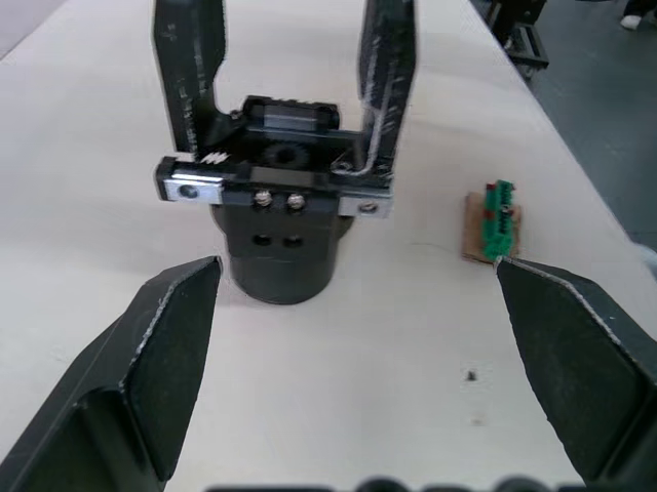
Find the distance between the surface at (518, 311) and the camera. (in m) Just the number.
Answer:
0.091
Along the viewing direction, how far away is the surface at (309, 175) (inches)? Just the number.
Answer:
5.4
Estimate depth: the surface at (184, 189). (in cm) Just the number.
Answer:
13.2
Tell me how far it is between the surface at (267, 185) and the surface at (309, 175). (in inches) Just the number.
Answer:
0.6
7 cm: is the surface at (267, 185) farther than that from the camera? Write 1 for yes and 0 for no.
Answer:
1
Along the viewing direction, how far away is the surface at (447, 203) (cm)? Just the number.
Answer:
22.4
